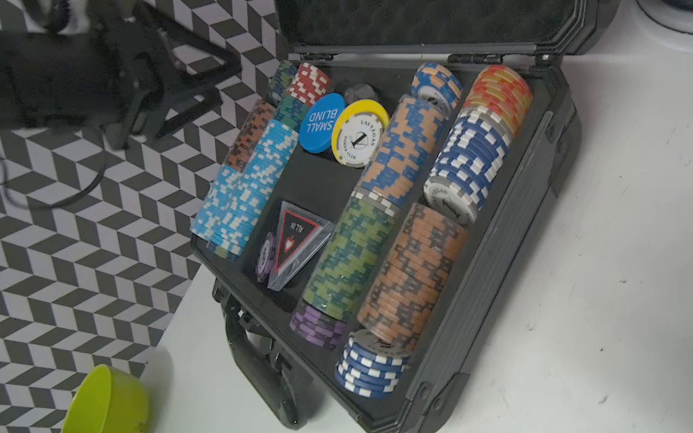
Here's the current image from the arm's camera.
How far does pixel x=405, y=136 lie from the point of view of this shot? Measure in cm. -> 24.9 cm
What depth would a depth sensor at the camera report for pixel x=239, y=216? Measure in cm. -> 36.4 cm
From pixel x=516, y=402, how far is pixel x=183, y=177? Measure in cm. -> 49.4 cm
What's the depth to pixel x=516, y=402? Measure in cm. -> 19.6 cm
